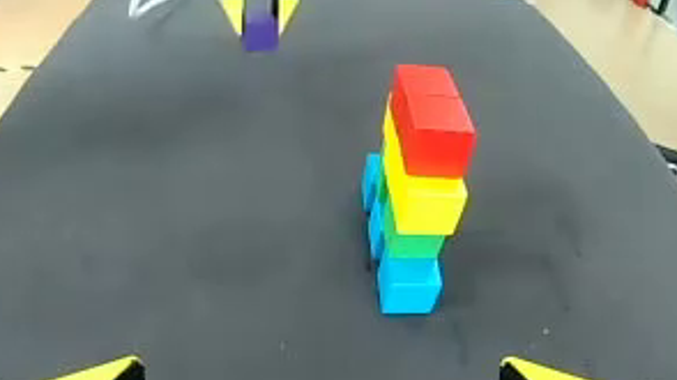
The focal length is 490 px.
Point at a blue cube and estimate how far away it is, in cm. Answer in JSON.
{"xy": [408, 282], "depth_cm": 26.9}
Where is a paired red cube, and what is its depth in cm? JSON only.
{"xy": [429, 114], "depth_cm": 23.3}
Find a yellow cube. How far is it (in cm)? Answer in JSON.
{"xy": [424, 201], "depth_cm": 23.8}
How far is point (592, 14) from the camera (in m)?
3.087
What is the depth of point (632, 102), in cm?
218.6
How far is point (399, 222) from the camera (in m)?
0.249
